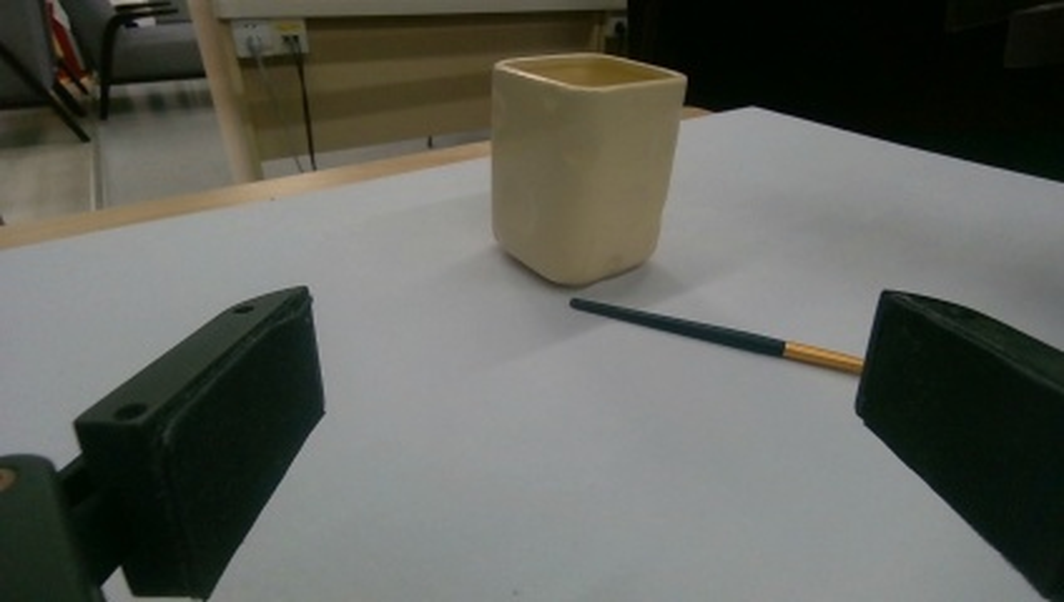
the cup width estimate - 3.9 in
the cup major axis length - 5.5 in
